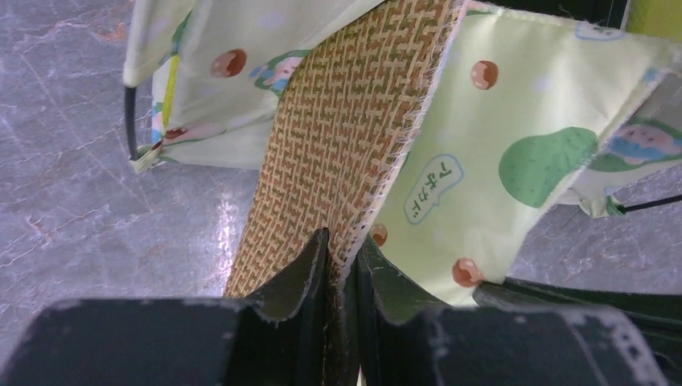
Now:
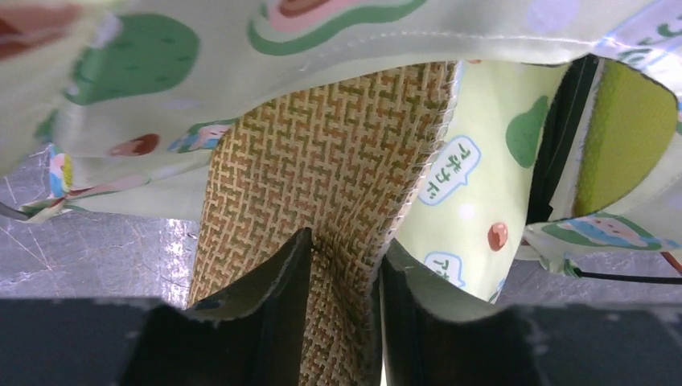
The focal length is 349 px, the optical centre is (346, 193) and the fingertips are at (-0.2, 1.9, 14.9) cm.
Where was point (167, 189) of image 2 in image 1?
[238, 141]
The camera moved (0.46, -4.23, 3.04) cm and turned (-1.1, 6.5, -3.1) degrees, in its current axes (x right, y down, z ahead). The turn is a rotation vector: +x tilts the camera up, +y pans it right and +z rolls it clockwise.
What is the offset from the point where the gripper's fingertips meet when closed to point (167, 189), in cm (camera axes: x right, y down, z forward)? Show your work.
Same point in image 1: (238, 141)
Lens distortion: small
Without the rotation = (238, 141) rotated by (1.1, -6.5, 3.1) degrees = (196, 125)
Shift in y = 125 - 189 = -64 px
Pixels from centre = 125 - 193 = -68 px
Depth = (focal length * move down - pixels from centre * move ahead) / shift = (349 * (-4.23) - (-68) * 3.04) / (-64) = (-1476.27 - (-206.72)) / (-64) = -1269.55 / (-64) = 19.8 cm
Right of the camera = (x - centre x) * depth / focal length = (167 - 346) * 19.8 / 349 = -10.2 cm
Down from the camera = (y - centre y) * depth / focal length = (189 - 193) * 19.8 / 349 = -0.2 cm
From the fingertips = (right, down, depth) - fingertips = (-10.2, -0.2, 19.8) - (-0.2, 1.9, 14.9) = (-10.0, -2.1, 4.9) cm
Between the fingers? no
